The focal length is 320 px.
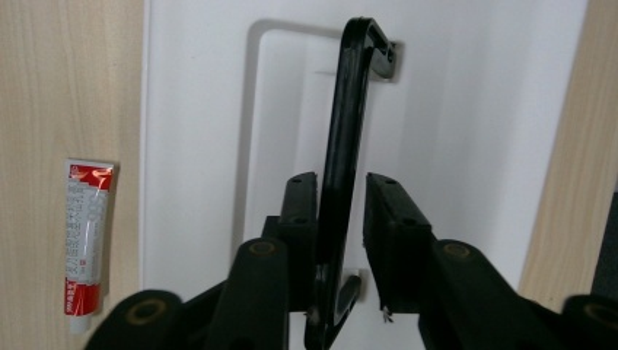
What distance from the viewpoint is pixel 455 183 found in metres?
0.304

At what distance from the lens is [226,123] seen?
25.4cm

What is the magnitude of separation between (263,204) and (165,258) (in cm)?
9.3

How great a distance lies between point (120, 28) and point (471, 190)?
0.330 meters

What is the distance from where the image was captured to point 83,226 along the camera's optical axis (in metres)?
0.235

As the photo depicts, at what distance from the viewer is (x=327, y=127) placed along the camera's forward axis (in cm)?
26.9

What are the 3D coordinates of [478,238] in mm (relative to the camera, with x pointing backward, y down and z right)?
(-322, 65, 174)

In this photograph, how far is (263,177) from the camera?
268 mm

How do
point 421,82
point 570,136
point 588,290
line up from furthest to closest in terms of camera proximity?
point 588,290, point 570,136, point 421,82

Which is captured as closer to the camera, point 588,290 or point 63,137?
point 63,137

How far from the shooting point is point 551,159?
0.321 m

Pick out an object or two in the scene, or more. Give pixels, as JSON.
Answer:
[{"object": "black carry handle", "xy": [350, 131]}]

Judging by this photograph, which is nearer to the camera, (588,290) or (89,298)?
(89,298)

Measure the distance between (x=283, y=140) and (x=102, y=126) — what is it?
137 millimetres

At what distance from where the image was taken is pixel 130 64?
0.764 ft

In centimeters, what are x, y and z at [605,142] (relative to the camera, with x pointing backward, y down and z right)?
(-33.0, -3.4, 31.1)

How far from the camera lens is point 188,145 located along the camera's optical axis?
25.2 centimetres

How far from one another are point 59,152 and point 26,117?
0.031 meters
